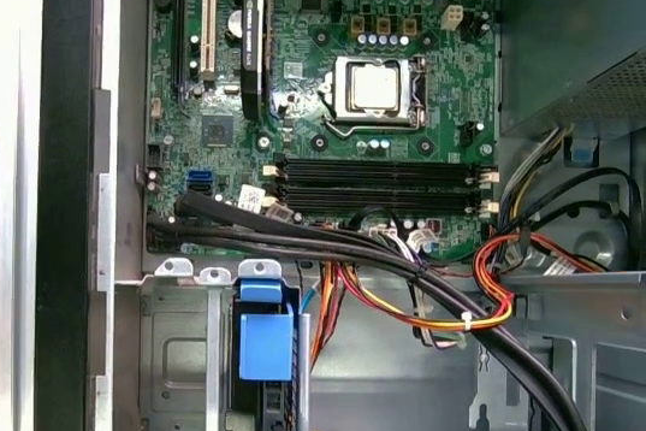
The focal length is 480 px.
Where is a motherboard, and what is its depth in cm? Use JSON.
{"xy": [329, 108], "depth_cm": 33.2}
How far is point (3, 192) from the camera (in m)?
0.342
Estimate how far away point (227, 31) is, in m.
0.326
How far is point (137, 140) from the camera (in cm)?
31.0
